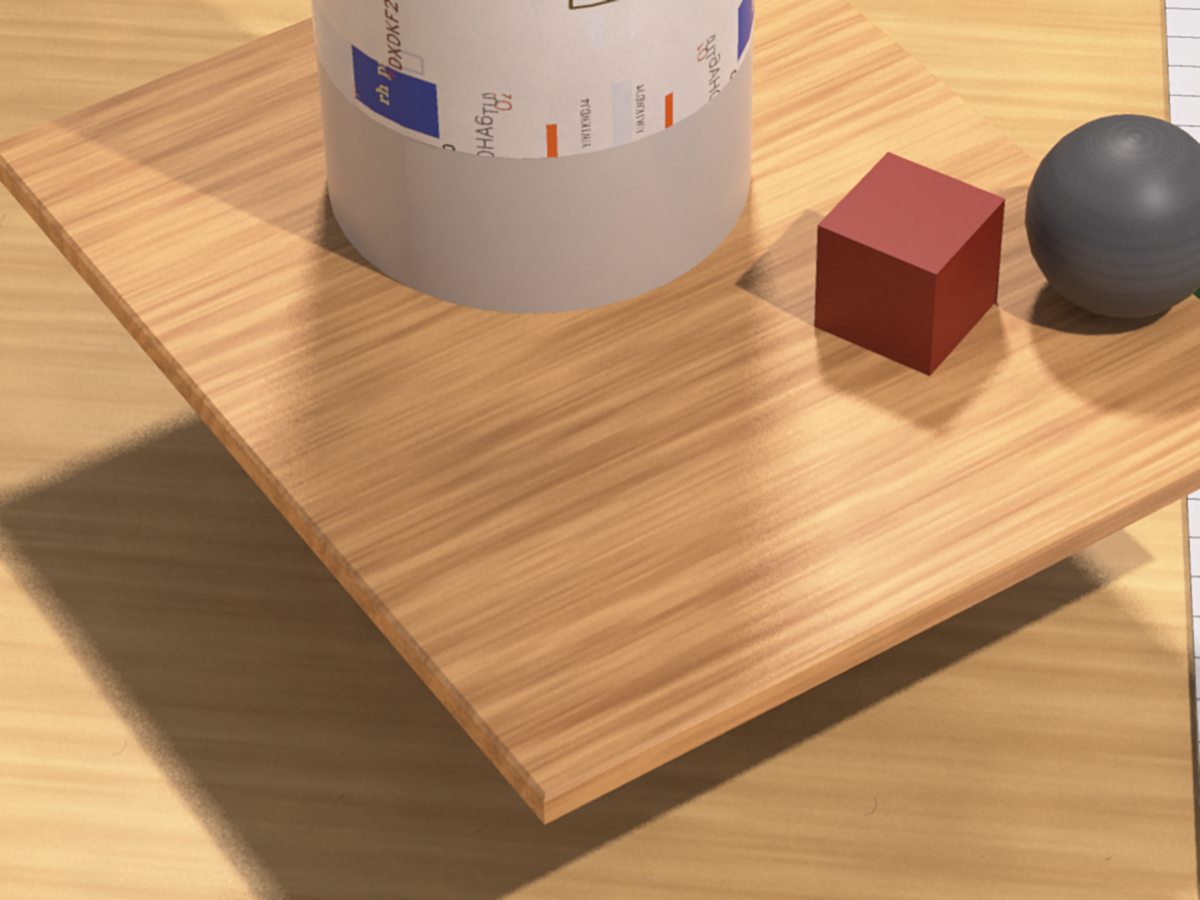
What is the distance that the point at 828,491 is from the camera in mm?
686

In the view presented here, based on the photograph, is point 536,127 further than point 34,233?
No

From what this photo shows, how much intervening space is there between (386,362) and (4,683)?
4.34 inches

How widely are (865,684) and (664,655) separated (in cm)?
10.0

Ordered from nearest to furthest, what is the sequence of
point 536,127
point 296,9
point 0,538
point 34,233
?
point 536,127 < point 0,538 < point 34,233 < point 296,9

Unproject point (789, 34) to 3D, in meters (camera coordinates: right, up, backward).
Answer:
(0.041, 0.090, -0.787)

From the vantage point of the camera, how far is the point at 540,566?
67.3 centimetres

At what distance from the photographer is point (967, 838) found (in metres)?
0.716

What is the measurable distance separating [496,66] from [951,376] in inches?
4.28

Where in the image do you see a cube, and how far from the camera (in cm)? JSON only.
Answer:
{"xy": [908, 263], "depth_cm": 69.2}

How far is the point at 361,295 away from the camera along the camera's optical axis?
28.66 inches

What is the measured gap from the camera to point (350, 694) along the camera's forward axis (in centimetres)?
74.6

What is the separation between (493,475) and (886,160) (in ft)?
0.332

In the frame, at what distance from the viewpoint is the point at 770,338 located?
0.717 meters

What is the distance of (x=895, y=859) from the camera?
0.712 m

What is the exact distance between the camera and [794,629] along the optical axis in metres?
0.660

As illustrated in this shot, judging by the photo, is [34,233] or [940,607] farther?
[34,233]

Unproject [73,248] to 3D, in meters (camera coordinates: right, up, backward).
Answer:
(-0.108, 0.041, -0.741)
